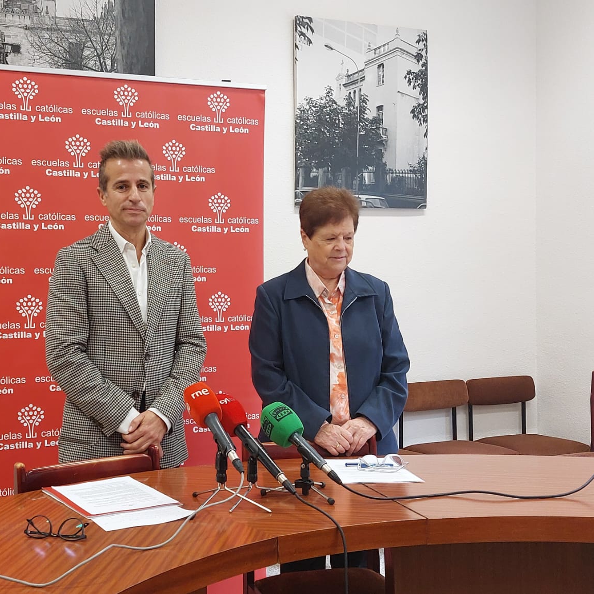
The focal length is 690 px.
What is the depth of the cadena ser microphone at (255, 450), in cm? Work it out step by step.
Edge pixels: (223, 393), (287, 491)
Real span across the view ≈ 26.4 cm
Span in the image = sqrt((287 - 223)^2 + (491 - 393)^2) = 117 px
Distance = focal length * real span / span in the image = 690 * 26.4 / 117 = 155.7 cm
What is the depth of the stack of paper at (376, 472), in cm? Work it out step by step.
Edge pixels: (326, 460), (423, 481)
Real span across the view ≈ 26.1 cm
Span in the image = sqrt((423 - 326)^2 + (481 - 460)^2) = 99 px
Distance = focal length * real span / span in the image = 690 * 26.1 / 99 = 181.9 cm
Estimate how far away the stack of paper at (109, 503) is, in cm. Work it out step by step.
Edge pixels: (43, 490), (192, 511)
Real span across the view ≈ 34.3 cm
Span in the image = sqrt((192 - 43)^2 + (511 - 490)^2) = 150 px
Distance = focal length * real span / span in the image = 690 * 34.3 / 150 = 157.8 cm
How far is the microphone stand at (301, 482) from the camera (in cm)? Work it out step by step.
Edge pixels: (260, 490), (334, 499)
Real span across the view ≈ 17.7 cm
Span in the image = sqrt((334 - 260)^2 + (499 - 490)^2) = 75 px
Distance = focal length * real span / span in the image = 690 * 17.7 / 75 = 162.8 cm
